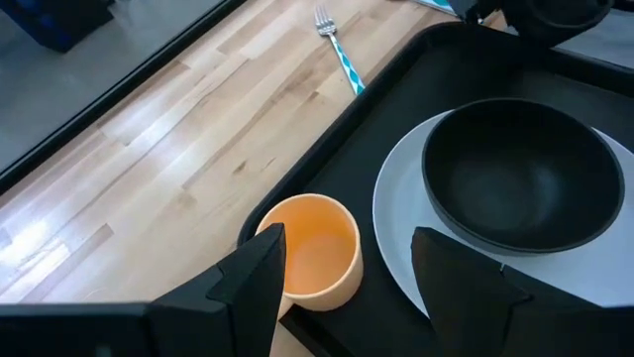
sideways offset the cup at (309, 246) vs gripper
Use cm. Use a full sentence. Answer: The left/right gap between the gripper fingers and the cup at (309, 246) measures 2.2 cm to the left.
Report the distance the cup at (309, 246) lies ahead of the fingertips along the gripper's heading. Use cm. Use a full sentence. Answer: Counting only the direction the gripper points, the cup at (309, 246) is ahead of the jaw tips by 20.4 cm.
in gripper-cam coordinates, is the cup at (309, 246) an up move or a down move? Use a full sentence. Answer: In the wrist camera frame, the gripper points at the cup at (309, 246) by going down.
